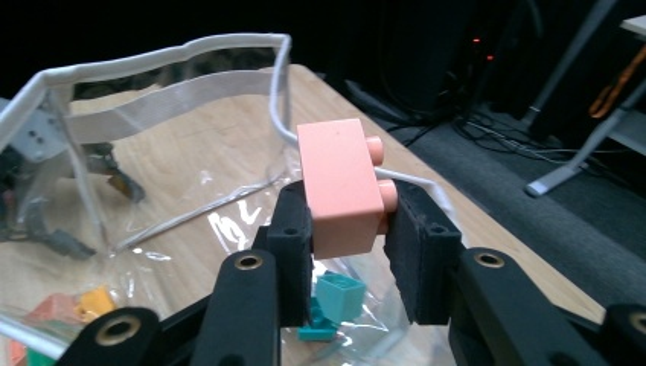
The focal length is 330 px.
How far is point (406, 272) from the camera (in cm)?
8.3
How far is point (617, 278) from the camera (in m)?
1.253
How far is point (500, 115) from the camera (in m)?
2.036
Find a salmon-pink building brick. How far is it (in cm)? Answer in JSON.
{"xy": [340, 185], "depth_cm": 9.1}
